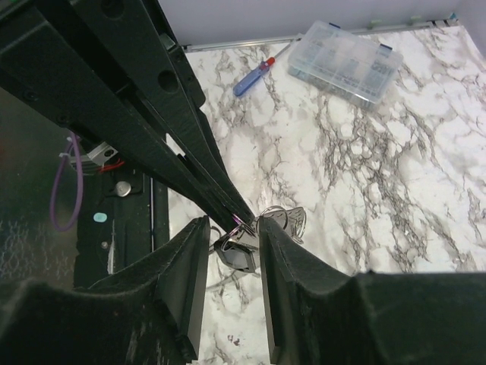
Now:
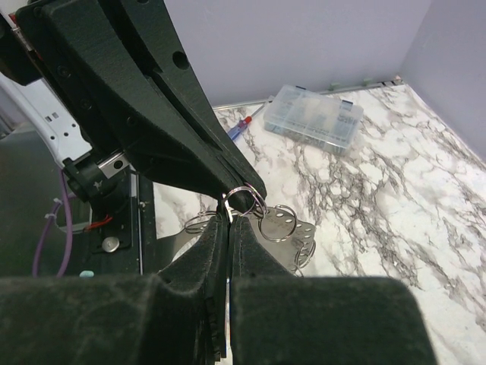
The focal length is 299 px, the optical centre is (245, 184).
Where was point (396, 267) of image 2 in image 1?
[407, 236]
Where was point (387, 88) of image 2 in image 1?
[437, 30]
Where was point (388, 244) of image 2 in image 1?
[402, 212]
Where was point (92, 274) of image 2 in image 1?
[105, 216]
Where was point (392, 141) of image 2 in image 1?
[430, 97]
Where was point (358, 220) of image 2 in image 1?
[375, 184]
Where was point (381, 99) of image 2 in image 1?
[427, 44]
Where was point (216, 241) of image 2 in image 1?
on the gripper
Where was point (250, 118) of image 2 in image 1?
[273, 59]
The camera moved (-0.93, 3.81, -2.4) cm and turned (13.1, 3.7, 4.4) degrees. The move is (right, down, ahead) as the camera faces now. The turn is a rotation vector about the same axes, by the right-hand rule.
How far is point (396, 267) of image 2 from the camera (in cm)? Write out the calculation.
In image 1: (407, 236)
Lens distortion: small
With the camera's turn undone = (407, 236) rotated by (-13.1, -3.7, -4.4) degrees = (398, 295)
Parallax in y = 295 - 267 = 28 px
Pixels from centre = 295 - 184 = 111 px
Depth = (focal length * move down - pixels from centre * move ahead) / parallax = (299 * 3.81 - 111 * (-2.4)) / 28 = (1139.19 - (-266.4)) / 28 = 1405.59 / 28 = 50.2 cm
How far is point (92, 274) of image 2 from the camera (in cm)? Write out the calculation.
In image 1: (105, 216)
Lens distortion: small
With the camera's turn undone = (105, 216) rotated by (-13.1, -3.7, -4.4) degrees = (77, 303)
Parallax in y = 303 - 274 = 29 px
Pixels from centre = 303 - 184 = 119 px
Depth = (focal length * move down - pixels from centre * move ahead) / parallax = (299 * 3.81 - 119 * (-2.4)) / 29 = (1139.19 - (-285.6)) / 29 = 1424.79 / 29 = 49.1 cm
